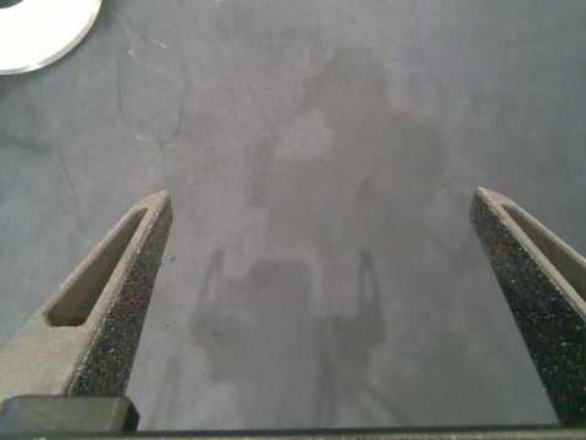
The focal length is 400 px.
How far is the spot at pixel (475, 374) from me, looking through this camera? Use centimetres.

27.4

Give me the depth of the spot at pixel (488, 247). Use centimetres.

11.5

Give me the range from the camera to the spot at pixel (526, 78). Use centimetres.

29.8

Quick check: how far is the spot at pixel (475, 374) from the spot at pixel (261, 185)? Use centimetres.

19.8

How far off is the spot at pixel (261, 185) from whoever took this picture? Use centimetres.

28.0

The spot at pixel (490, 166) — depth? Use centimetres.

29.0

